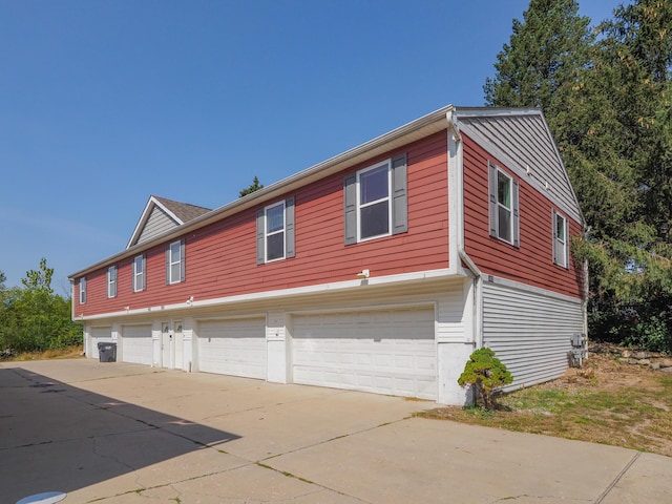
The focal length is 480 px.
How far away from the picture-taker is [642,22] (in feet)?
55.9

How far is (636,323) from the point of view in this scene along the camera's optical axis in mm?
16156

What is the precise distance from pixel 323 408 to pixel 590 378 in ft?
24.1

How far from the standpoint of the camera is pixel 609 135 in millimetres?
17156

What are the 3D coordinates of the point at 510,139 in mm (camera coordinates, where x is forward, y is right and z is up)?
(11258, 4139, 2672)

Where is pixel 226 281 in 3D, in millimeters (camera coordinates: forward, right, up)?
(14398, -3322, -906)

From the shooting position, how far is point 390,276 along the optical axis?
9.35m

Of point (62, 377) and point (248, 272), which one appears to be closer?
point (248, 272)

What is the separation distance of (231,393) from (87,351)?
68.3 ft

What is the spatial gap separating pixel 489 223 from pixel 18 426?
31.0 ft

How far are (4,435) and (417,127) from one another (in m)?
8.64

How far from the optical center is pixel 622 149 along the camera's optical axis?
17250mm

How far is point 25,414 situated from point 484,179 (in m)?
10.4

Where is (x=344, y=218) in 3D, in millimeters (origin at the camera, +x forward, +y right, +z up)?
(10438, 196, 726)

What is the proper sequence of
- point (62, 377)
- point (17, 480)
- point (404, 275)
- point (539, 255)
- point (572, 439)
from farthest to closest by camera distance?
point (62, 377), point (539, 255), point (404, 275), point (572, 439), point (17, 480)

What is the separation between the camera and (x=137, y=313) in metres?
20.2

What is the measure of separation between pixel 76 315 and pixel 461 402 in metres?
26.1

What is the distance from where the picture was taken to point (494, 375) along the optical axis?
793 centimetres

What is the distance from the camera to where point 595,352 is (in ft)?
51.8

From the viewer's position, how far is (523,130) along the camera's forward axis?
12.1 meters

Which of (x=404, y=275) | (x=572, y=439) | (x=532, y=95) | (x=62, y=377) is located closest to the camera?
(x=572, y=439)

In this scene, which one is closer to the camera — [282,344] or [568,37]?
[282,344]
